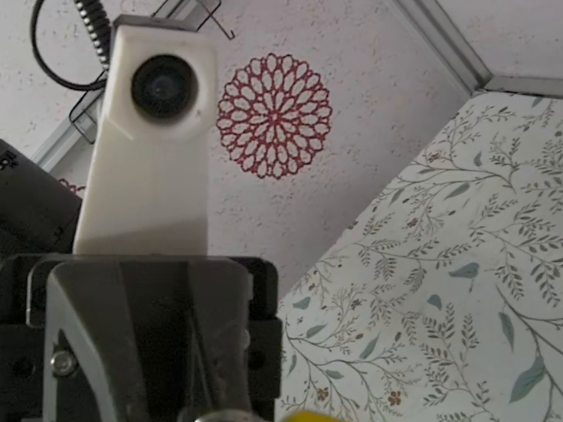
**Please give distance of the point at [437, 96] from the point at [84, 279]. (Unit: centimeters) Format: JSON**
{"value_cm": 74}

**Is the point at [181, 131] further away from the camera than the point at [458, 83]? Format: JSON**
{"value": false}

**How far is the point at [417, 121] from me, looking through this camera in centimeters? Format: JSON**
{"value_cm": 80}

**Has the point at [84, 279] got more than 19 cm of space between it and the camera? Format: JSON**
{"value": false}

